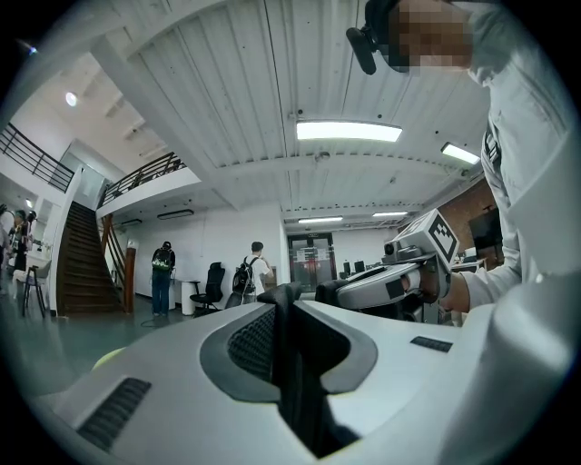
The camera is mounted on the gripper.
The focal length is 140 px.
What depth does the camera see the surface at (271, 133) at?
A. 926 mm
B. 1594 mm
B
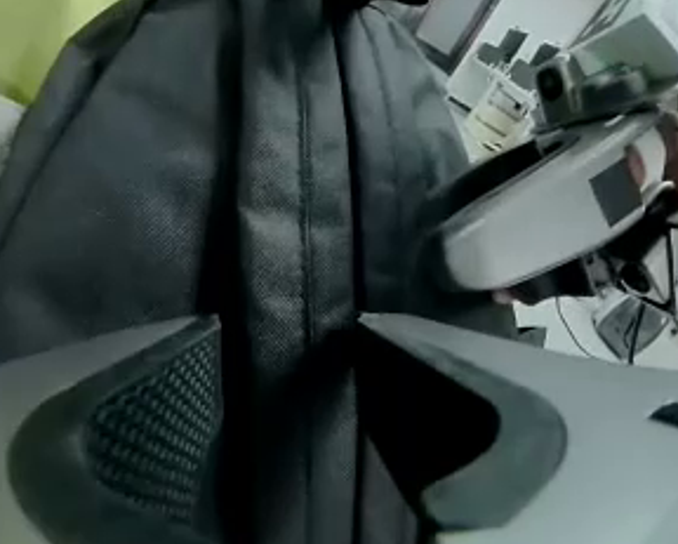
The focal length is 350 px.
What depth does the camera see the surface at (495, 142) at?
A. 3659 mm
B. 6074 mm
A
